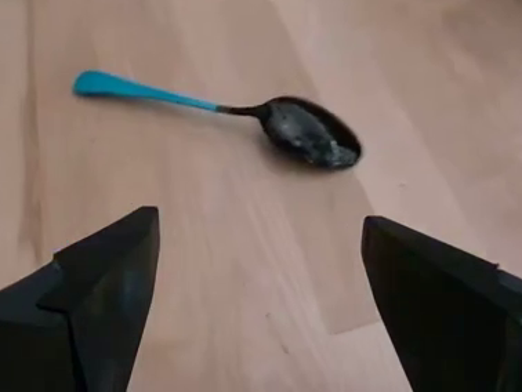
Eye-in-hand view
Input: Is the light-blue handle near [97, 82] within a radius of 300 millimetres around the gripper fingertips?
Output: Yes
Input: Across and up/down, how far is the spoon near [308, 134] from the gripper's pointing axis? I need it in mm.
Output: 39 right / 30 down
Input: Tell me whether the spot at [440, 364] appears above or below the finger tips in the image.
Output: Below
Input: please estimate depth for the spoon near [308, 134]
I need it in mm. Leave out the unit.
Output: 262
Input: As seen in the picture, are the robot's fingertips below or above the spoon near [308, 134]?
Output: Below
